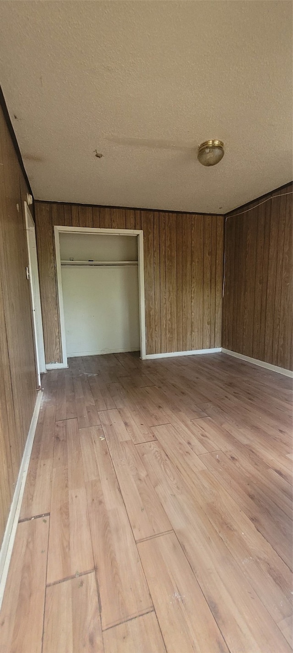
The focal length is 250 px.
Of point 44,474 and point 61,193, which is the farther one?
point 61,193

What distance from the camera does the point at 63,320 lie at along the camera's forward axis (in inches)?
153

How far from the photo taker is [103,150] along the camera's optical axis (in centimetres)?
229

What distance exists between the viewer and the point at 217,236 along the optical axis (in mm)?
4453

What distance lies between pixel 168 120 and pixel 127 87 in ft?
1.39

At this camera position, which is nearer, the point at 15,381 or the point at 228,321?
the point at 15,381

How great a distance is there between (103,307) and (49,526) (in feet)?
12.0

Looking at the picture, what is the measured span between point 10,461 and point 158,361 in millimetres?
2964

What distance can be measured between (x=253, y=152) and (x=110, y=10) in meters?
1.70

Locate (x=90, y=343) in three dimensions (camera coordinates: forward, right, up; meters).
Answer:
(4.65, -1.02, -0.32)

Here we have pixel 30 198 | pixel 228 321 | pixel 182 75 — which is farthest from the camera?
pixel 228 321

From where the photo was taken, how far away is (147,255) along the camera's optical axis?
13.5 feet

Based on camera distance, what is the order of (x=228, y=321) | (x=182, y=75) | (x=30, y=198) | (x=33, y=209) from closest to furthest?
(x=182, y=75) → (x=30, y=198) → (x=33, y=209) → (x=228, y=321)

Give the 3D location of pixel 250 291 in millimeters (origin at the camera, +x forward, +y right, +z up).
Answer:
(3980, 1630, 547)

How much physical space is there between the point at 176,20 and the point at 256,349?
11.8 ft

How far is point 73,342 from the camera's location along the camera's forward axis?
4539 millimetres

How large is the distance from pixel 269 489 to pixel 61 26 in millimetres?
2665

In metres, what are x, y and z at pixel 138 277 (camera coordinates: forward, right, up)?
(4.15, -0.12, 0.80)

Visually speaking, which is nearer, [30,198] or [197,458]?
[197,458]

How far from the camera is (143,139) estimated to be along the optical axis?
213cm

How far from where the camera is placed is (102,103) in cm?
173

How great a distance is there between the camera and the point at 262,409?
2447mm

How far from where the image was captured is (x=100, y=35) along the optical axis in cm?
128
